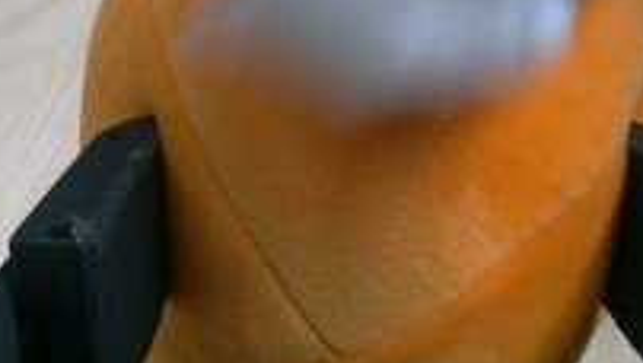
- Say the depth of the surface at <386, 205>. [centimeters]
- Its depth is about 7 cm.
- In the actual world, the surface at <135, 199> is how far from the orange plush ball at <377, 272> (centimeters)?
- roughly 3 cm
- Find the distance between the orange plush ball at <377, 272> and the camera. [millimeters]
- Looks like 76 mm.
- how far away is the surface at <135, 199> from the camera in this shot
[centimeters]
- 8 cm from the camera.
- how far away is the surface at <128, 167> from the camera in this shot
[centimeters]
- About 8 cm.
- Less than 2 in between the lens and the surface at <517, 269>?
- nope
